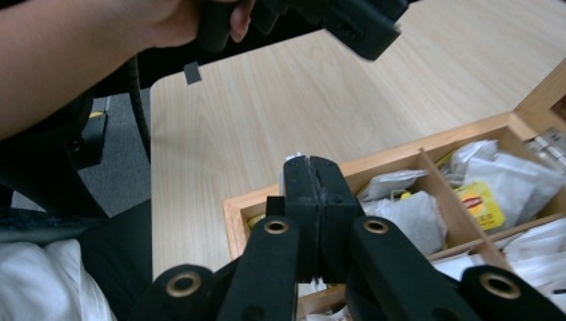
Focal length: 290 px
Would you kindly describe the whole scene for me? A black gripper reaches over a light wooden table towards an open wooden box divided into compartments, which hold white packets and a yellow one. At the top left, a person's arm extends into view with the hand holding a black device. Part of a dark carpeted floor and some white fabric can be seen at the left.
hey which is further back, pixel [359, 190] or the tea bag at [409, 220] pixel [359, 190]
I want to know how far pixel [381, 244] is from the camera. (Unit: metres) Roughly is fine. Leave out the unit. 0.06
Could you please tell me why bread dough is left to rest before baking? Resting gives the yeast time to produce gas, which makes the dough rise.
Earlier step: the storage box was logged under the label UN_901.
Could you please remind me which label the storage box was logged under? The storage box was logged under the label UN_901.
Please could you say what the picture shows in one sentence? The picture shows a black gripper above a compartmented wooden box of small packets on a wooden table, with a person's arm nearby.
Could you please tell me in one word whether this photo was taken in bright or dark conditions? Bright
